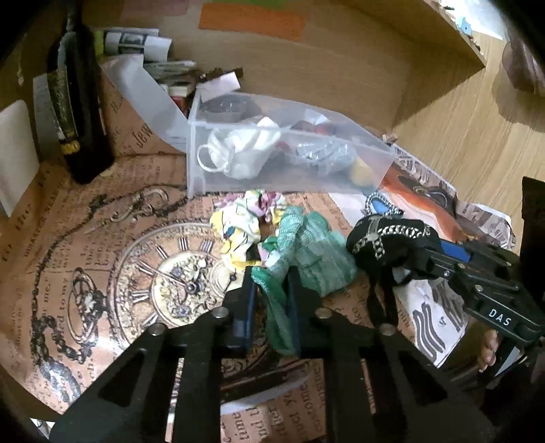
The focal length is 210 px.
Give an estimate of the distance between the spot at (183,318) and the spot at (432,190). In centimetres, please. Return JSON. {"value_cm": 51.4}
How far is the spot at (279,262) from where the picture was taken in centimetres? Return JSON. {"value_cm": 11.7}
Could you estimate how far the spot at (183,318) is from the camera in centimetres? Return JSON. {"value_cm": 11.1}
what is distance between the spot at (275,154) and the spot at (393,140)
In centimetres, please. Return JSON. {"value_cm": 46.2}
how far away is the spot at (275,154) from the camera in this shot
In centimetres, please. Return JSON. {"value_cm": 19.3}
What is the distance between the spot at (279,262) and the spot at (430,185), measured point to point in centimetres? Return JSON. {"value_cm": 46.1}
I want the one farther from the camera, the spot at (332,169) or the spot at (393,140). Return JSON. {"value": "spot at (393,140)"}
